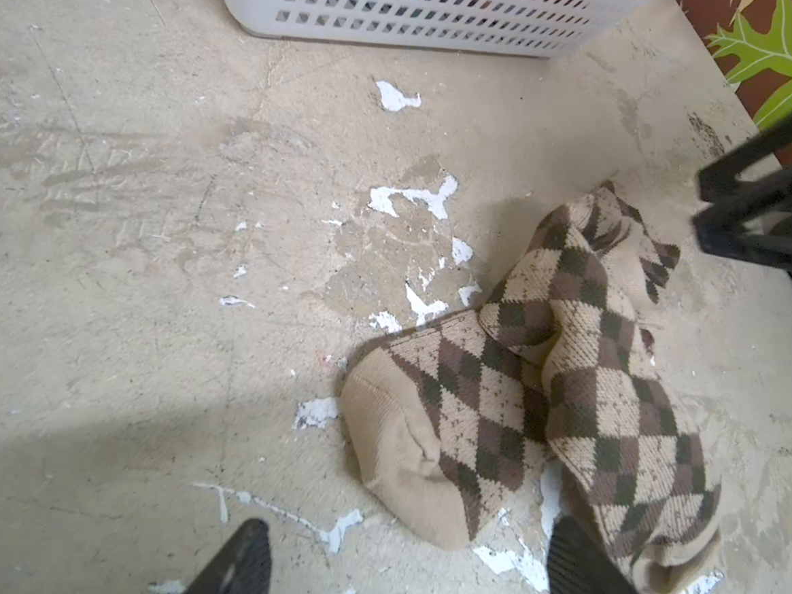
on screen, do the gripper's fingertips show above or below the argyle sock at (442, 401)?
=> The gripper's fingertips appear below the argyle sock at (442, 401) in the image.
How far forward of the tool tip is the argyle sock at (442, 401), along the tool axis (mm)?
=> Estimated 91 millimetres.
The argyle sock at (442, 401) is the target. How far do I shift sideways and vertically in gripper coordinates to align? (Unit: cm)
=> It's 1.1 centimetres to the right and 4.0 centimetres down in the gripper's frame.
